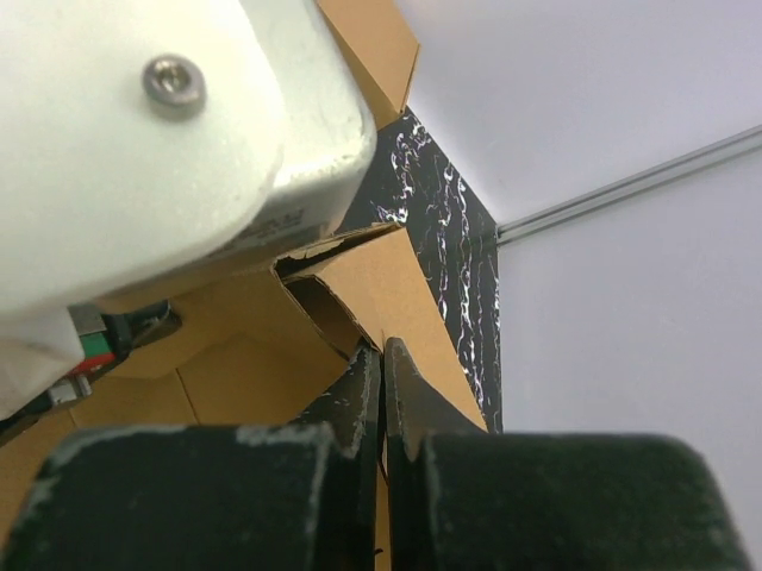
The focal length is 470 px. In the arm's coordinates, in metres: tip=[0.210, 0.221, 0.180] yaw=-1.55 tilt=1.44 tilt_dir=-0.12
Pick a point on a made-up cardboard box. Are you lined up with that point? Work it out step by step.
Made-up cardboard box: at (220, 375)
Spot straight below the gripper: (217, 404)
Offset right in the image: about -0.005 m
Offset up in the image: about 0.011 m
Image right, in the arm's axes = (cos(yaw), sin(yaw)) = (cos(-1.55), sin(-1.55)) = (0.021, -1.000)
Image up, in the arm's axes = (-sin(yaw), cos(yaw)) = (1.000, 0.021)
Move = offset right * image right + offset up * image up = -0.005 * (0.021, -1.000) + 0.011 * (1.000, 0.021) = (0.011, 0.005) m
Goal = tip + move = (0.210, 0.221) + (0.011, 0.005) = (0.221, 0.226) m
Length of the move = sqrt(0.011^2 + 0.005^2) = 0.012 m
Lined up (within 0.02 m)? 0.012 < 0.02, so yes
